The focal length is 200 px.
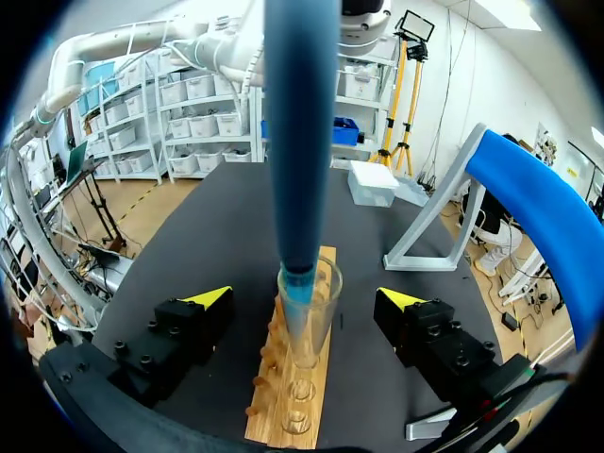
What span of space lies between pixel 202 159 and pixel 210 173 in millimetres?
1604

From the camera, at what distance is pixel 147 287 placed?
0.246m

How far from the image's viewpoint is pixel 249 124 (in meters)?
1.756

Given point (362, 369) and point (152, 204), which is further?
point (152, 204)

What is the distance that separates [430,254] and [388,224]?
0.393 ft

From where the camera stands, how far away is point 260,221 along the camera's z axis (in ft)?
1.334

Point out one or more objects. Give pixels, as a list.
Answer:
- wooden rack (291, 401)
- glass test tube (309, 326)

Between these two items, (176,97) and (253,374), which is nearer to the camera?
(253,374)

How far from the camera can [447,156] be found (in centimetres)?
203.5

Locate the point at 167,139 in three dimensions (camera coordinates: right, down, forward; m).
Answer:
(-1.685, -0.988, 1.842)

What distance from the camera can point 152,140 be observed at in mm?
1879

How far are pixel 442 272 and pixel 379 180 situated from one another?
25.2cm

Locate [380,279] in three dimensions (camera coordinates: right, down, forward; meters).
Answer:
(0.124, 0.098, 0.304)

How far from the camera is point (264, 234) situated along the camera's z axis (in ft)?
1.233

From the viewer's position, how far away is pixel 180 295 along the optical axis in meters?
0.249

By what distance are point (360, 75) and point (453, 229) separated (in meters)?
1.736

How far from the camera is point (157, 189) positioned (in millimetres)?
1945
